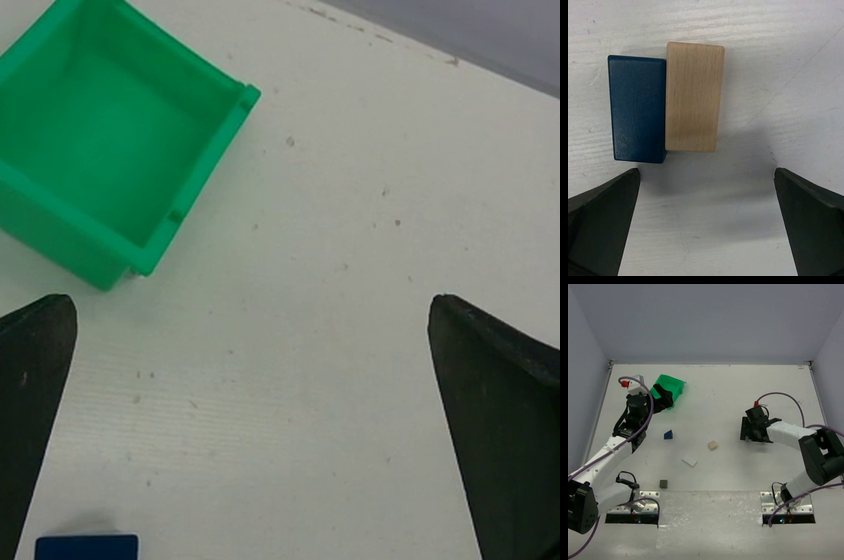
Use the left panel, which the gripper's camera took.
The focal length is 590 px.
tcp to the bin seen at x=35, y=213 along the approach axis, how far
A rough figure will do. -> 13 cm
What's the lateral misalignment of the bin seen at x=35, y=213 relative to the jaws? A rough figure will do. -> left 11 cm
